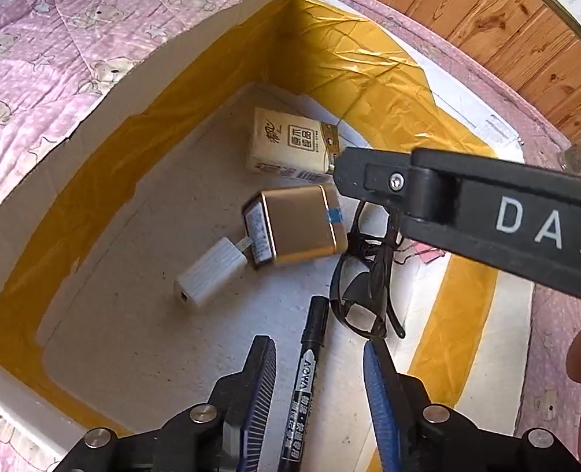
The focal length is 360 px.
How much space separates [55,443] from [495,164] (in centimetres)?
12.2

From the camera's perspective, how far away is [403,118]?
0.288 m

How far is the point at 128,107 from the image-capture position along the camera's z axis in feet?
0.503

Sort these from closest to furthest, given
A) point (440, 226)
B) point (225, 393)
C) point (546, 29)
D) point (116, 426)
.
1. point (440, 226)
2. point (225, 393)
3. point (116, 426)
4. point (546, 29)

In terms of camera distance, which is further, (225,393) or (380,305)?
(380,305)

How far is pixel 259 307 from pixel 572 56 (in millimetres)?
705

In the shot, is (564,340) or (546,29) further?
(546,29)

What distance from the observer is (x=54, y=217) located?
0.137 m

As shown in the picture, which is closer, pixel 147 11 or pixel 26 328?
pixel 26 328

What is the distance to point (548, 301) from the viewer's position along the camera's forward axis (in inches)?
13.82

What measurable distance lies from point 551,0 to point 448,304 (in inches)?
23.23

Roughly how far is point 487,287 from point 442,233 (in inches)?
6.50

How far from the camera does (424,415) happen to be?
7.3 cm

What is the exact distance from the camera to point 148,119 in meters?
0.182

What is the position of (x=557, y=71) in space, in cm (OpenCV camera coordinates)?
(50.6, -33.2, 49.1)

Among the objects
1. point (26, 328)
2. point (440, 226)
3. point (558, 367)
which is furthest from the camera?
point (558, 367)

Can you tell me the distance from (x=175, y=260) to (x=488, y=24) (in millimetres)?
630

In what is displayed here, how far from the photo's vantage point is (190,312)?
0.217 m

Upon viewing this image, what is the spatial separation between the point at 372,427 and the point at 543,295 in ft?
0.967

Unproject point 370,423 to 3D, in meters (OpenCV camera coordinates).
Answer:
(0.055, 0.132, 0.221)

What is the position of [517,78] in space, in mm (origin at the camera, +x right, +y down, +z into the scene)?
(434, -317, 542)

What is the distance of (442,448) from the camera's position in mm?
61

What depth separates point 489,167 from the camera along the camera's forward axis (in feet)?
0.175
